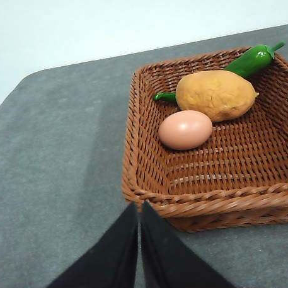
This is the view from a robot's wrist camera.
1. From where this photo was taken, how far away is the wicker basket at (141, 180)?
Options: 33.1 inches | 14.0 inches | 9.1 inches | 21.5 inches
9.1 inches
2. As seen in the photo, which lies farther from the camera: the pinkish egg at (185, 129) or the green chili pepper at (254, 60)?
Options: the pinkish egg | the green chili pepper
the green chili pepper
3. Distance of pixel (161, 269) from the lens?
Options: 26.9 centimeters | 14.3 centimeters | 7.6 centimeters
7.6 centimeters
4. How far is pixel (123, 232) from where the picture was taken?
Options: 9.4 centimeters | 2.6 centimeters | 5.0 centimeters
9.4 centimeters
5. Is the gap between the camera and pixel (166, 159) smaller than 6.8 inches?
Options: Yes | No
No
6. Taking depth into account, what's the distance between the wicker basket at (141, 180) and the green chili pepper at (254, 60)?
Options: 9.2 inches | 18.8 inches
9.2 inches
